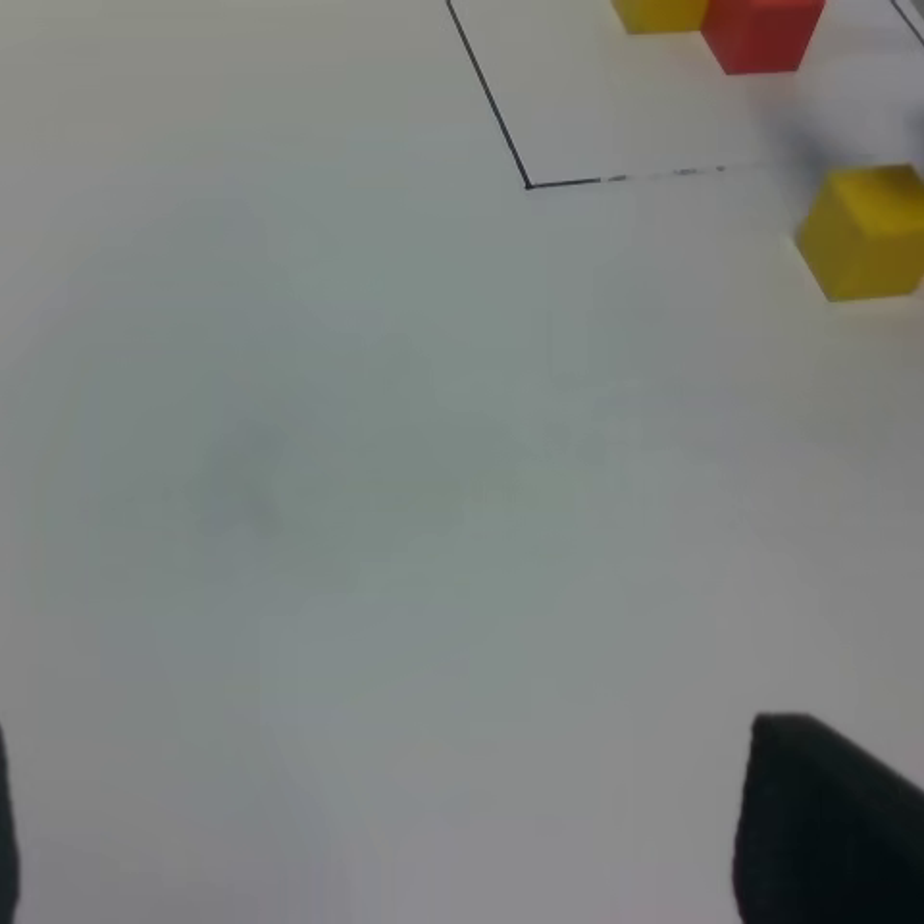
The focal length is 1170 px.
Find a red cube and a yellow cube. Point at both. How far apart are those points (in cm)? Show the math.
Red cube: pixel (759, 37), depth ≈ 59.2 cm
Yellow cube: pixel (874, 230), depth ≈ 47.9 cm
Offset in the image plane ≈ 11.8 cm
Depth offset = 59.2 − 47.9 = 11.3 cm
Distance = √(offset in the image plane² + depth offset²) = √(11.8² + 11.3²) = 16.3 cm
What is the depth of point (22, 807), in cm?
36.0
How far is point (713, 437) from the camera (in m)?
0.459
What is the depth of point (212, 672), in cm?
39.0
